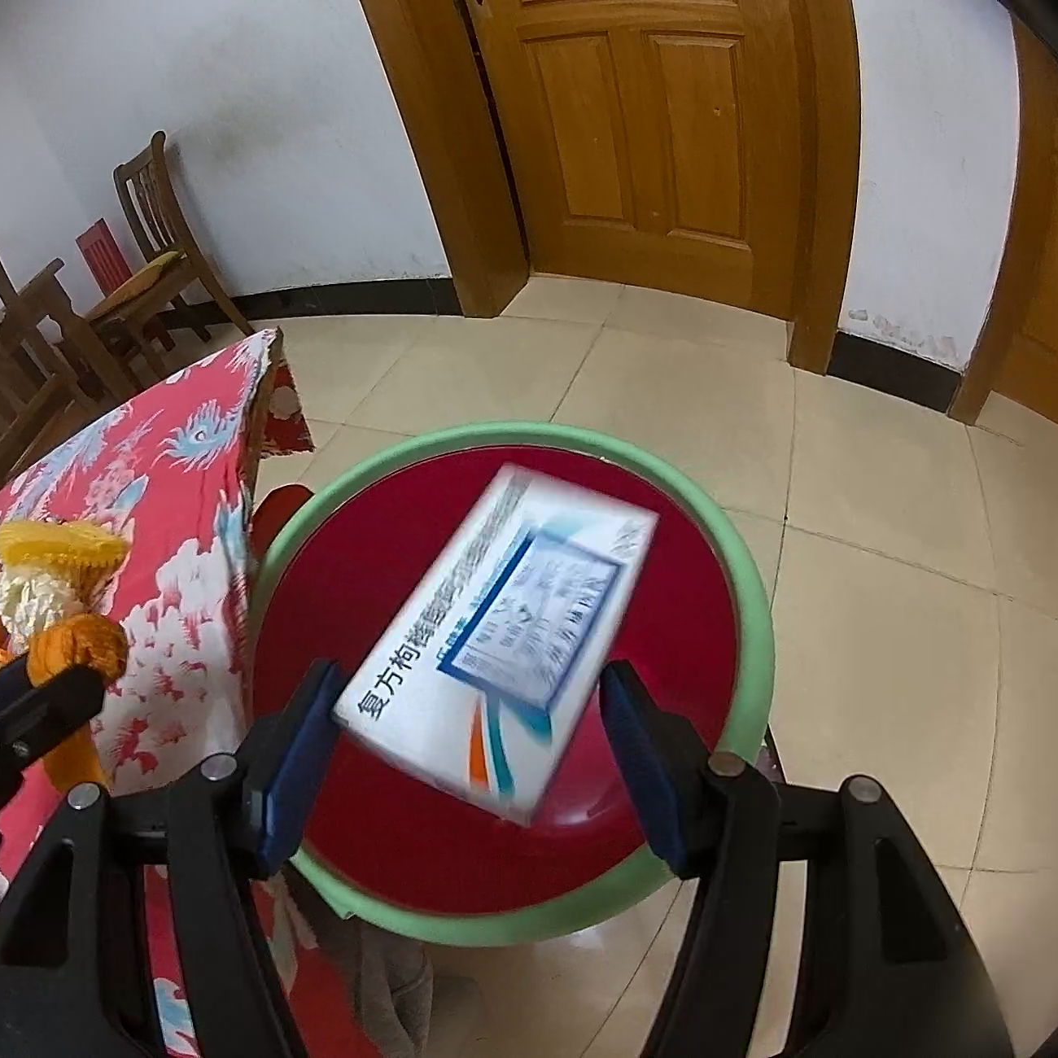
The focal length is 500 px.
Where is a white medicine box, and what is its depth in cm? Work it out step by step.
Position in the image: (522, 619)
Endpoints: (415, 588), (598, 676)
Size in the image = sqrt((598 - 415)^2 + (676 - 588)^2) = 203 px
True size: about 4.6 cm
Distance from the camera = focal length * true size / size in the image = 500 * 4.6 / 203 = 11.3 cm
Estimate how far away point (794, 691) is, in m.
0.599
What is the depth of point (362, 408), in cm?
120.7
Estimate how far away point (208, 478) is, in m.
0.268
